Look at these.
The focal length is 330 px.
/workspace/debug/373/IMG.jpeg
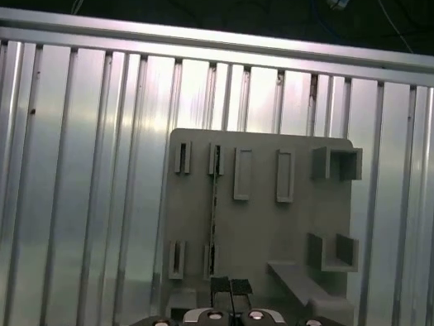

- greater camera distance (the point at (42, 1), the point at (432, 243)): The point at (42, 1)
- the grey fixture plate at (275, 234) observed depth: 36.4cm
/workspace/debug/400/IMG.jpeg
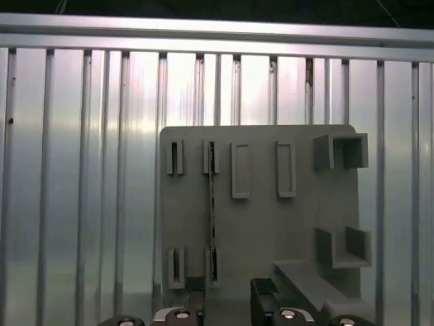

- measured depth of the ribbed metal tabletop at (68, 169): 33.7cm
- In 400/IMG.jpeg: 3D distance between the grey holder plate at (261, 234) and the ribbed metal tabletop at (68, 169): 21.1cm
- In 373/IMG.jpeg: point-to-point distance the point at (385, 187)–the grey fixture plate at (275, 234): 14.1cm
